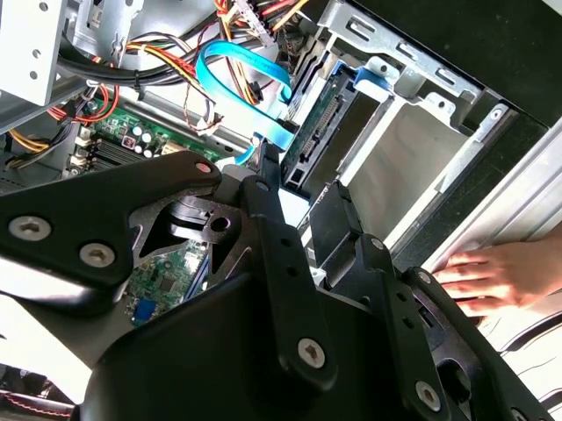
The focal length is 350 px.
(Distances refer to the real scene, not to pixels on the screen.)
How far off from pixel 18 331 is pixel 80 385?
1.7 centimetres

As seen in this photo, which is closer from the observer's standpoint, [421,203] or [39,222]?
[39,222]

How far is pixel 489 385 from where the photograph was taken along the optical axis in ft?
0.291

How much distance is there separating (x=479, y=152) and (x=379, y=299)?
4.69 inches

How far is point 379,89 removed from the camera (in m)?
0.160

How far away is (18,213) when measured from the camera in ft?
0.218

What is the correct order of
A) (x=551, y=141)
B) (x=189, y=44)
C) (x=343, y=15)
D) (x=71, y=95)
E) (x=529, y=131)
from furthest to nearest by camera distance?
(x=551, y=141), (x=189, y=44), (x=71, y=95), (x=529, y=131), (x=343, y=15)

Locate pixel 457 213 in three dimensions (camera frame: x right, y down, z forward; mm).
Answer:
(96, 2, 186)

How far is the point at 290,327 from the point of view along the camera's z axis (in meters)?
0.068

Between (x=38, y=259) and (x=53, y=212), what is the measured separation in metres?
0.013

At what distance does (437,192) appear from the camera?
0.187m

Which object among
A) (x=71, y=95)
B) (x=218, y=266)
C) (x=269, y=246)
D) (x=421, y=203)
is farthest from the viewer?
(x=71, y=95)

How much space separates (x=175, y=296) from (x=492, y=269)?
1.232 ft

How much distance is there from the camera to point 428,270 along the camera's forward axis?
43.7 cm

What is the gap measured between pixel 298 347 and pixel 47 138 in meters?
0.358

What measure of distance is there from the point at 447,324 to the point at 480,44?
0.376ft

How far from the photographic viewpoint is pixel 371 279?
0.104 m

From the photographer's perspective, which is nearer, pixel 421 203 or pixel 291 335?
pixel 291 335

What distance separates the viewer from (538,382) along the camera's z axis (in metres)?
0.546

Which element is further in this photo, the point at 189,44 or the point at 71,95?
the point at 189,44

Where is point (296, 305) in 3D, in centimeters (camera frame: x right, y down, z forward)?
(0.3, 2.0, 7.4)

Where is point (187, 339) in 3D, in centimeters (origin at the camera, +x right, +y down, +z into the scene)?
(-1.7, 2.4, 6.4)

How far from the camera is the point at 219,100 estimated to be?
5.71 inches
